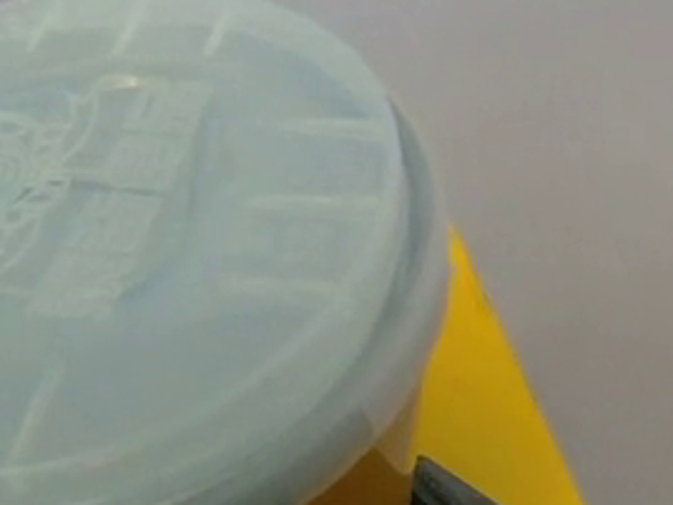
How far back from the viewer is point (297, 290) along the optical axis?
8.6cm

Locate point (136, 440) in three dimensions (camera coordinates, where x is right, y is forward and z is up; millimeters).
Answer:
(-16, 76, -15)

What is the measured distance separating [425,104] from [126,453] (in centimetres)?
42.8

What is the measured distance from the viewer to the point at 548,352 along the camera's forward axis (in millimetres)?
528

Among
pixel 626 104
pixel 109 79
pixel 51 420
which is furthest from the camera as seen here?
pixel 626 104

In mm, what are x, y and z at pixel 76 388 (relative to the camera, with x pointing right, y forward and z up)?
(-22, 79, -11)

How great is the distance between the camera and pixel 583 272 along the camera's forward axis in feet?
1.560

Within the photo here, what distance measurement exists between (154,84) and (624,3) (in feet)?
1.012

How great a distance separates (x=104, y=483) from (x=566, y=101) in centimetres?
37.7

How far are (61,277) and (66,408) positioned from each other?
1.4cm

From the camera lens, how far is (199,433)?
0.077 meters

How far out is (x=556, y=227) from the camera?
18.53 inches

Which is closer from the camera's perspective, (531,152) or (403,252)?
(403,252)

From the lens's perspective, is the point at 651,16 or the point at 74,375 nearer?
the point at 74,375

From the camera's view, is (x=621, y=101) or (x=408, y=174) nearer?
(x=408, y=174)

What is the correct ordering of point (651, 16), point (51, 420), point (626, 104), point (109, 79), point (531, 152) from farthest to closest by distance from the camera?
point (531, 152) > point (626, 104) > point (651, 16) > point (109, 79) > point (51, 420)

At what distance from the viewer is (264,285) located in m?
0.087

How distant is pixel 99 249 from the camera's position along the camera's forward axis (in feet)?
0.294

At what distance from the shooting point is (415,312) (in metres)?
0.090

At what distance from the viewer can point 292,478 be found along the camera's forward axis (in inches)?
3.17

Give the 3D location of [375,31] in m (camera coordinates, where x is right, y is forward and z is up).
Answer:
(0.016, 0.488, 0.104)

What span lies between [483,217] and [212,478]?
17.25 inches

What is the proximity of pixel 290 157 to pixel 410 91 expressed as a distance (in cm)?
40.5
